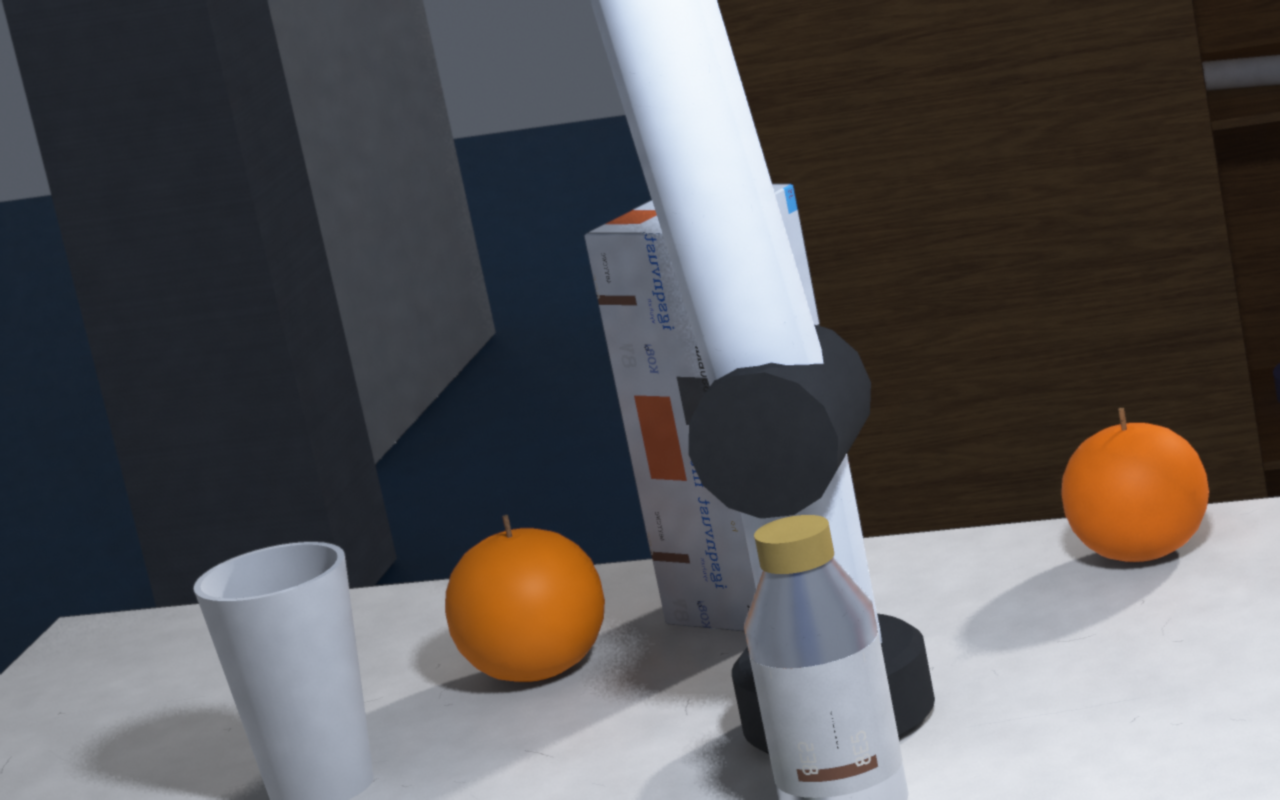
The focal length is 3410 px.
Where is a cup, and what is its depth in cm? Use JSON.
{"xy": [292, 667], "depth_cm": 145.9}
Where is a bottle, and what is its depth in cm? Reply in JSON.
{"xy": [820, 671], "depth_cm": 133.7}
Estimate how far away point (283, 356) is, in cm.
384.0
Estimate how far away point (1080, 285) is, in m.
2.869
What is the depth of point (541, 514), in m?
4.146
